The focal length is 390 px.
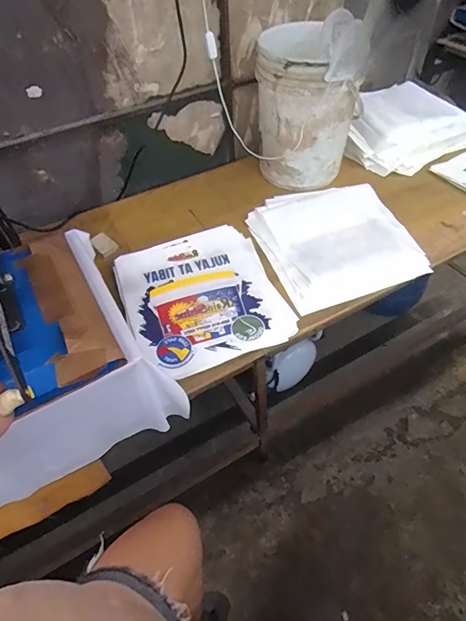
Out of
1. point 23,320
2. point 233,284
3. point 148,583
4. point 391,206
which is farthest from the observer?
point 391,206

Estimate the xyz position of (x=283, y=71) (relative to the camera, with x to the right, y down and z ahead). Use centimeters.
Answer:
(13.0, -61.2, 100.9)

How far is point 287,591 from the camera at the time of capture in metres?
1.214

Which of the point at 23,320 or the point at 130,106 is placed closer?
the point at 23,320

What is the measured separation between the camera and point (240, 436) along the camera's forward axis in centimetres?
122.0

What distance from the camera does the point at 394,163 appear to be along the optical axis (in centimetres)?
128.8

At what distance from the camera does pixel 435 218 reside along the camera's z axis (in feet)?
3.723

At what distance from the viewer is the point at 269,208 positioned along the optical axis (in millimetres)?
1163

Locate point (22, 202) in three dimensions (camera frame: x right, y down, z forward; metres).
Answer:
(-0.621, -0.321, 1.164)

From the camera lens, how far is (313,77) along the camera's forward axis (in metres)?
0.988

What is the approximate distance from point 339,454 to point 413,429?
30.1 centimetres

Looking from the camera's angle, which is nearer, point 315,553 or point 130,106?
point 130,106

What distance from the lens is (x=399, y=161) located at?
1.287m

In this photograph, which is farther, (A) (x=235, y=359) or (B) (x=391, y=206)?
(B) (x=391, y=206)

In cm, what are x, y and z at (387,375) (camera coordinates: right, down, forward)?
(64.6, 27.4, 164.8)

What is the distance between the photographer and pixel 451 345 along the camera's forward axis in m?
1.741

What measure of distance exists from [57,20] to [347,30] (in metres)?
0.682

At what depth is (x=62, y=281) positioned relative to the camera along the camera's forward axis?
0.742 m

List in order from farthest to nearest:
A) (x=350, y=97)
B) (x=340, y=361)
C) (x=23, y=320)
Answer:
(x=340, y=361)
(x=350, y=97)
(x=23, y=320)

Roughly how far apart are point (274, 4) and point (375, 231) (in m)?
0.743

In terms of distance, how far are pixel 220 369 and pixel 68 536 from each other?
31.00 inches

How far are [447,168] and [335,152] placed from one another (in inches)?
15.34

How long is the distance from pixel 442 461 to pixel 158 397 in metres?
1.146
